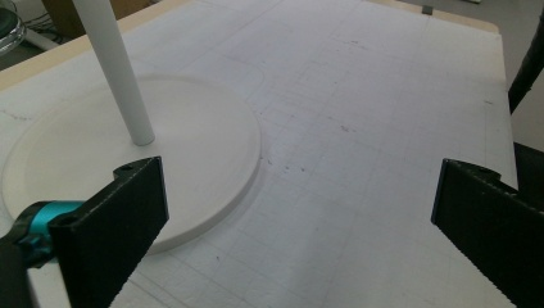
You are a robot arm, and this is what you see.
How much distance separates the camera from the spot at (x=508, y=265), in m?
approximately 0.065 meters
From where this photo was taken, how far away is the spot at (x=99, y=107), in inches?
approximately 10.8 inches
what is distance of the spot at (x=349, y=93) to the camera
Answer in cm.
approximately 33.8 centimeters
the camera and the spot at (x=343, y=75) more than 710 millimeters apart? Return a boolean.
false
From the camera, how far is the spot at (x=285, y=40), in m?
approximately 0.415 meters
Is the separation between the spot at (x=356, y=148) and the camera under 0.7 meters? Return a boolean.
true
